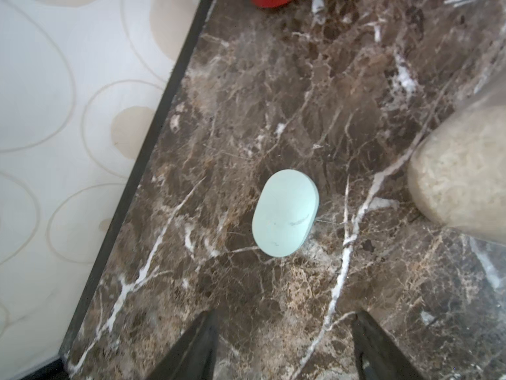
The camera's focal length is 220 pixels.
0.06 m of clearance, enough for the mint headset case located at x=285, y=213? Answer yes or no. Yes
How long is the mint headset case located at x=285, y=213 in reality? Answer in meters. 0.060 m
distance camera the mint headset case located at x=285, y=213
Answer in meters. 0.151 m
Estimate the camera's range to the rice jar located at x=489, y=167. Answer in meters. 0.107 m
